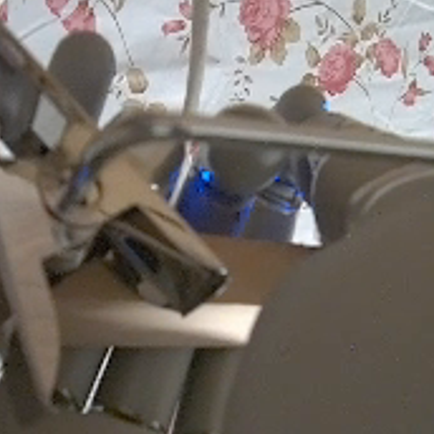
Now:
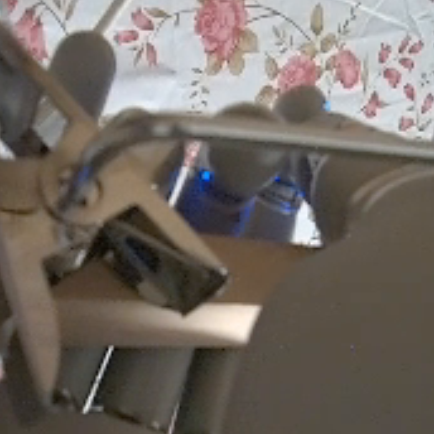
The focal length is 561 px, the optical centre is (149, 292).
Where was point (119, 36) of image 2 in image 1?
[167, 26]
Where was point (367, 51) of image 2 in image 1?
[407, 39]
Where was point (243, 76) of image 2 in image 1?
[285, 65]
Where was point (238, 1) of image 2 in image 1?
out of view
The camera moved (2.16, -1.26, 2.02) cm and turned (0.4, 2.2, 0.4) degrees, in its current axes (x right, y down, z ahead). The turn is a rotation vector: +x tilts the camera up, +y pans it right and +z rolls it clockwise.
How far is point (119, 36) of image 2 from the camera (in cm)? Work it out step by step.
Same point in image 1: (167, 26)
Lens distortion: small, but non-square pixels can throw off triangulation
Depth by eye: about 49.8 cm
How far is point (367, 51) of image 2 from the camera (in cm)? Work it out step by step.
Same point in image 1: (407, 39)
Lens distortion: small, but non-square pixels can throw off triangulation
Depth by eye: about 61.4 cm
